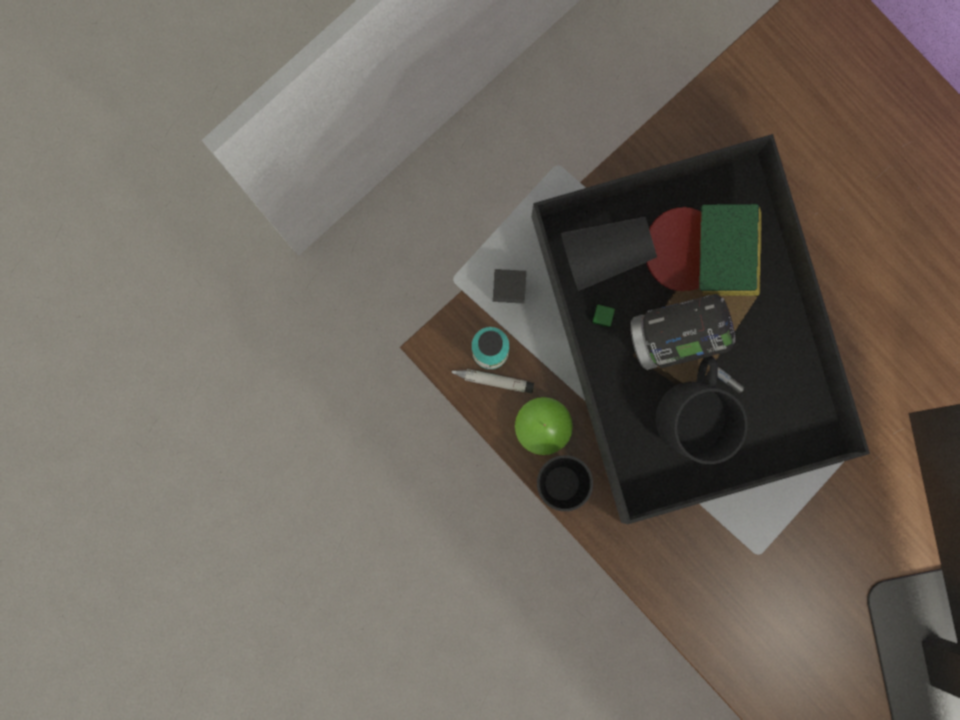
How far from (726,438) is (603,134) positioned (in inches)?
39.11

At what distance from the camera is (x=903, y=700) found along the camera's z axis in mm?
2424

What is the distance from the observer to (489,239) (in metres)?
2.472

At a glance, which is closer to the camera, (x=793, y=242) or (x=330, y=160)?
(x=793, y=242)

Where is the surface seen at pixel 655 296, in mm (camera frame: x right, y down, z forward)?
(220, -80, 2464)

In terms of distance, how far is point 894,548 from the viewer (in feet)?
8.025

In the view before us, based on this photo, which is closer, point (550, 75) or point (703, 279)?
point (703, 279)

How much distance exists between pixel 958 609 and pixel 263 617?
1283mm

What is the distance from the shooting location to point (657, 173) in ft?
7.816

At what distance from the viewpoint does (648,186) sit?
247.3cm

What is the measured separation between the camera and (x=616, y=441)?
8.045ft

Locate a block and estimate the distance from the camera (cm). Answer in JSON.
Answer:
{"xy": [509, 286], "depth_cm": 241.5}

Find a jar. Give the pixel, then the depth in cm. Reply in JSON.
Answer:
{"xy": [683, 332], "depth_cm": 230.9}

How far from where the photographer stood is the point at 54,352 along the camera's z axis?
10.592 ft

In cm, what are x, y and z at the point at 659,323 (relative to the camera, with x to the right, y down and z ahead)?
(21.2, -4.3, 232.1)

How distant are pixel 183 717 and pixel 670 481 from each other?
111.7cm

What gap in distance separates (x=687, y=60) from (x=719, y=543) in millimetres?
1085

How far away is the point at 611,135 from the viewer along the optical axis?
324.7cm

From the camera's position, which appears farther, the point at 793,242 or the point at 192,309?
the point at 192,309
